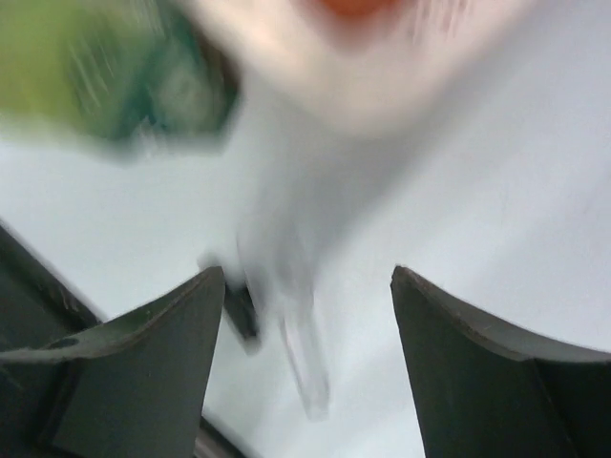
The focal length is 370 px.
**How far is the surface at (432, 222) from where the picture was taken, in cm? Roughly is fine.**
35 cm

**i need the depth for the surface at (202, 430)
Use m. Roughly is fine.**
0.43 m

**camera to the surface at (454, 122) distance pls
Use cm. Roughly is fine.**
34 cm

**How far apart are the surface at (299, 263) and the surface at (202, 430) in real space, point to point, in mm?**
233 mm

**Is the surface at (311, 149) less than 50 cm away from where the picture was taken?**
Yep

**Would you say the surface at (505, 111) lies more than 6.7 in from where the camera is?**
Yep

